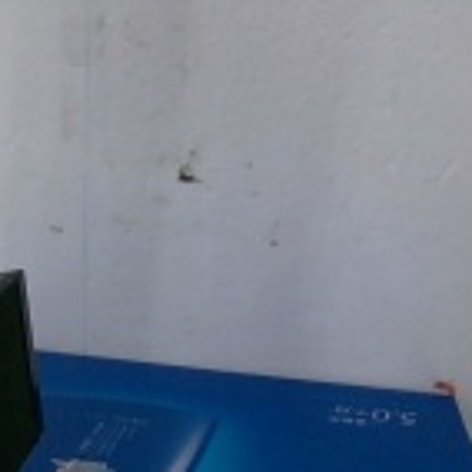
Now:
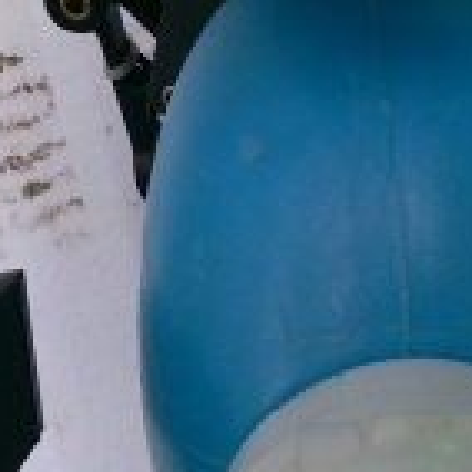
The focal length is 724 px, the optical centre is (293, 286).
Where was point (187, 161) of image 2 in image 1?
moved
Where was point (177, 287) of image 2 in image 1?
moved
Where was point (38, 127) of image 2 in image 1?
out of view
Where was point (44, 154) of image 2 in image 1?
out of view
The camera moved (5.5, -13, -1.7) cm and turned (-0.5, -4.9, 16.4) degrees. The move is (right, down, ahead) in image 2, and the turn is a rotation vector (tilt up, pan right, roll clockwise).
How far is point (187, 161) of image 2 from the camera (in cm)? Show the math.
Match in image 1: it moved, so can't triangulate
Estimated depth ≈ 6.2 cm
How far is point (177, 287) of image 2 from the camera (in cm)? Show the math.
Match in image 1: it moved, so can't triangulate
Estimated depth ≈ 6.0 cm
